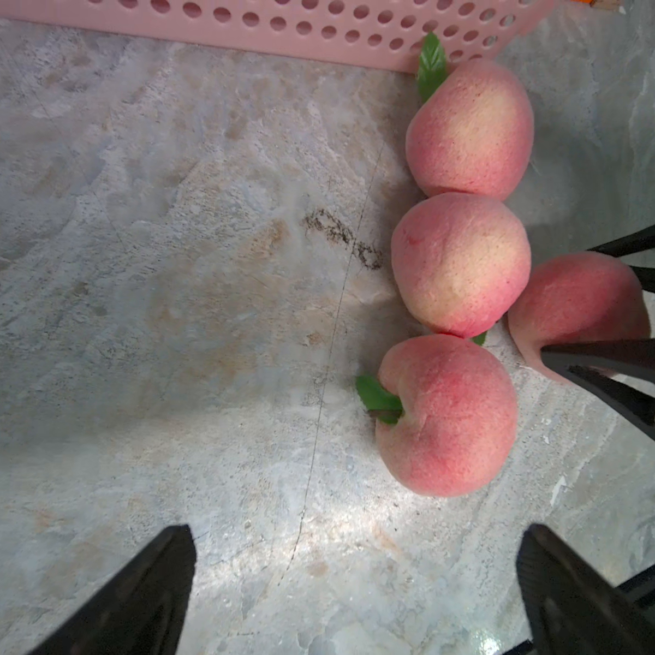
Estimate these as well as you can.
What move do the gripper fingers need, in their own frame, to reach the pink basket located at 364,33, in inches?
Answer: The three-part move needed to put the fingertips on the pink basket is 0.3 inches to the right, 5.5 inches up and 8.2 inches forward.
How far is it, along the gripper's heading, from the fingertips to the peach located at 459,239, in inches?
Answer: The axial distance from the jaws to the peach located at 459,239 is 4.8 inches.
left/right + up/down from the gripper axis to the peach located at 459,239
Use inches.
Answer: To point right at the peach located at 459,239, I need to shift 2.1 inches to the right and 1.7 inches up.
